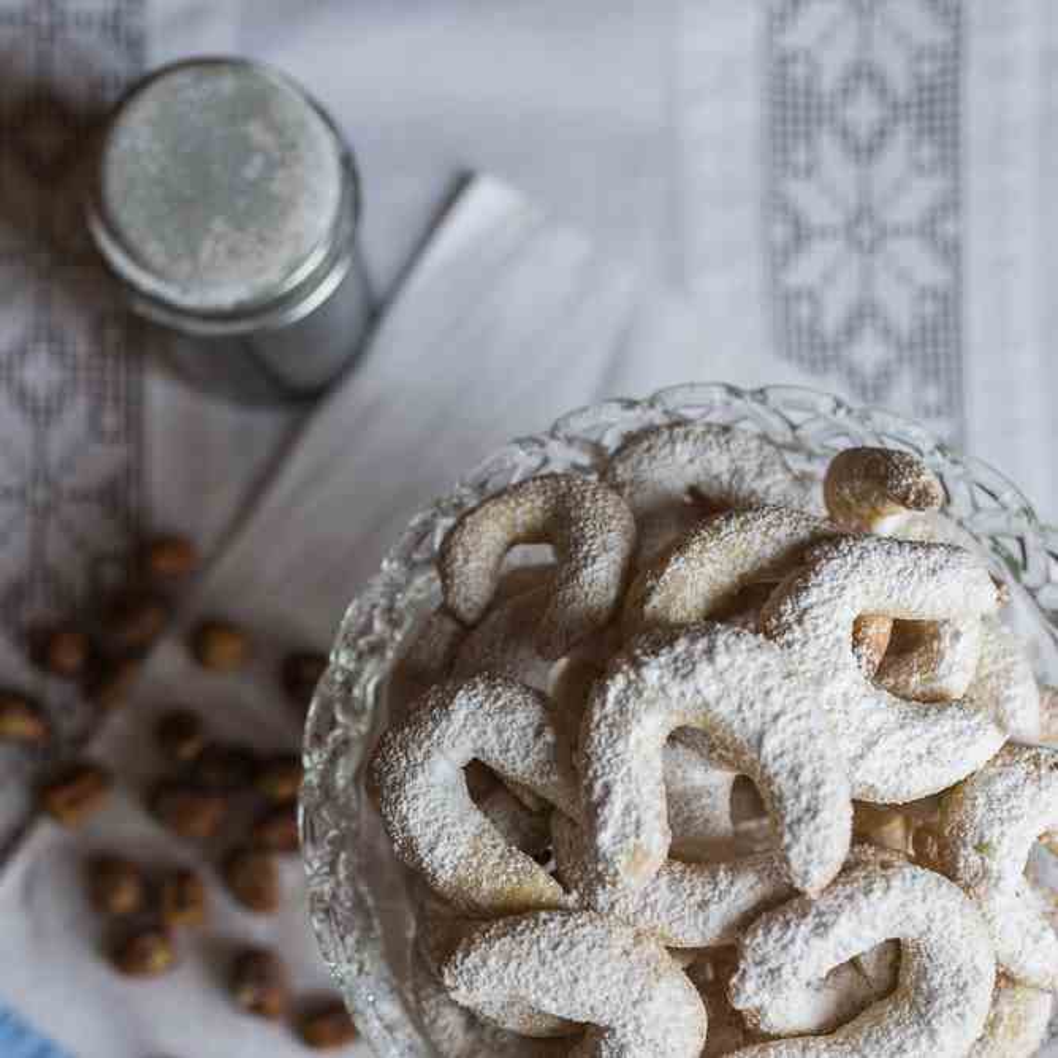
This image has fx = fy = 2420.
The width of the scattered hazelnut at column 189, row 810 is 0.5 inches.
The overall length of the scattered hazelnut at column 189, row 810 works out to 0.8 inches.
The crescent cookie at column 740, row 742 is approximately 2.0 inches in width.
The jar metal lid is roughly 2.6 inches across.
